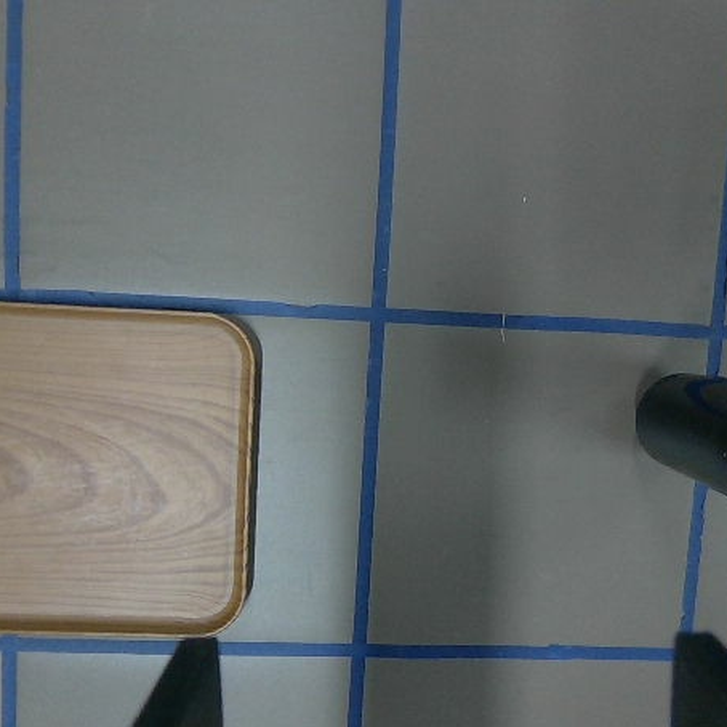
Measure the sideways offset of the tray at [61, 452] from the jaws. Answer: 23.1 cm left
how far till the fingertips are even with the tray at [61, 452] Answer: approximately 34.1 cm
